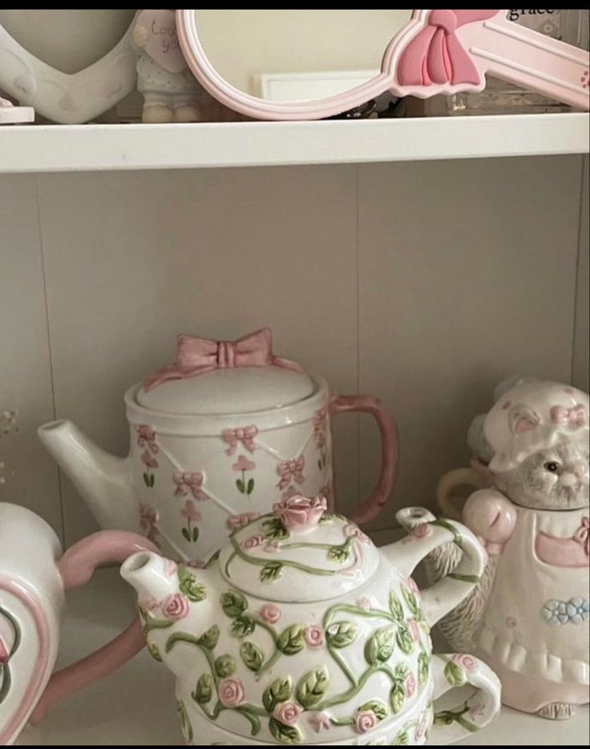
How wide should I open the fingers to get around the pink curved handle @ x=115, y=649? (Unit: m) 0.051 m
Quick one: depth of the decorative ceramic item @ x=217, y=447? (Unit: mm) 948 mm
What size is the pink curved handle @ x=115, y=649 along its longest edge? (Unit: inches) 4.8 in
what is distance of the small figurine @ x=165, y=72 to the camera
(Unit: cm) 85.1 cm
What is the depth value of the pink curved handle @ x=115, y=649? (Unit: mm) 904 mm
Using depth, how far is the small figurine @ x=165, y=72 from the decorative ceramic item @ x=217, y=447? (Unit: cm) 23.5 cm
